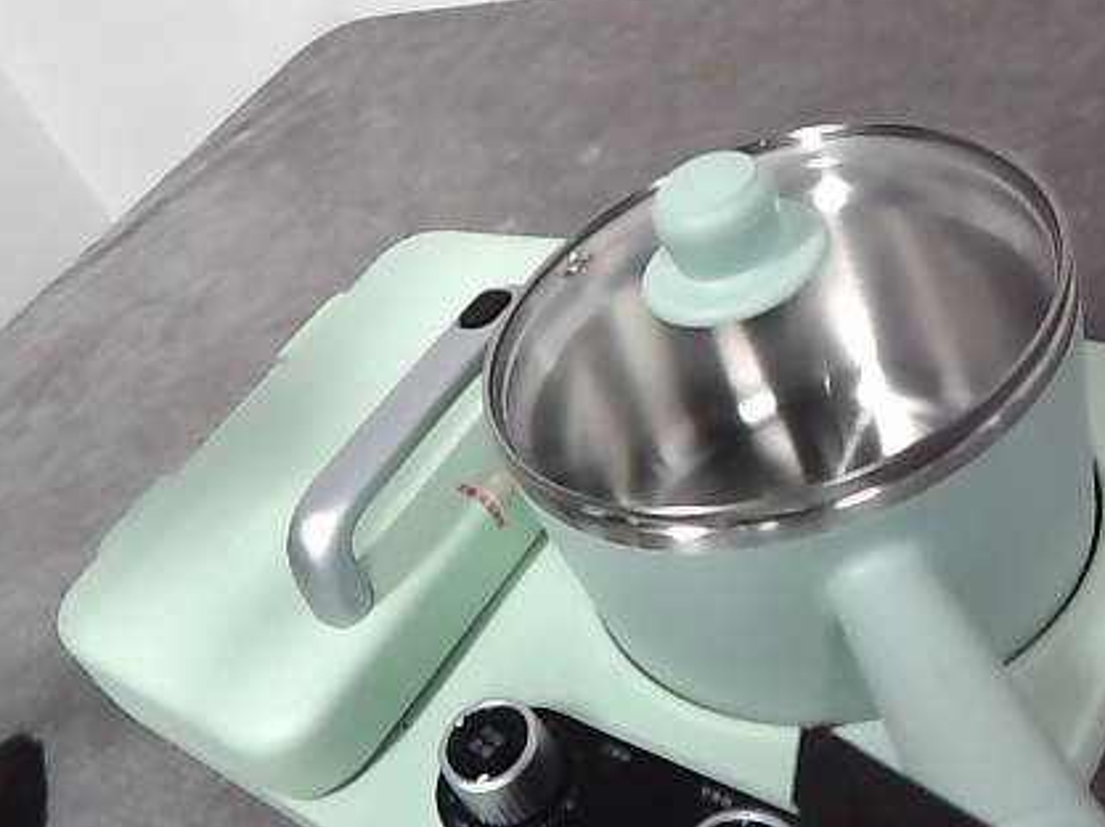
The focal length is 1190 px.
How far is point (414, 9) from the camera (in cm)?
100.6
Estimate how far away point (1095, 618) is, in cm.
31.8
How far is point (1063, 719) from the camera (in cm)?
30.3
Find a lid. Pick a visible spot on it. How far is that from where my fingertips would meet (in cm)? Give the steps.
Where the fingertips would meet: at (428, 771), depth ≈ 12.3 cm
Lid: at (788, 335), depth ≈ 31.0 cm
Ahead = object depth - fingertip depth = 31.0 - 12.3 = 18.7 cm
Right of the fingertips ≈ 9.5 cm
Down from the fingertips ≈ -6.8 cm
Straight-line distance = sqrt(ahead^2 + right^2 + down^2) = sqrt(18.7^2 + 9.5^2 + (-6.8)^2) = 22.0 cm
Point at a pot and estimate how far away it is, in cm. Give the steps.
Location: (788, 388)
Opposite edges: (685, 696), (1080, 323)
Span in pixels = sqrt((1080 - 685)^2 + (696 - 323)^2) = 543 px
Physical span ≈ 14.2 cm
Depth = focal length * physical span / span in pixels = 1190 * 14.2 / 543 = 31.1 cm
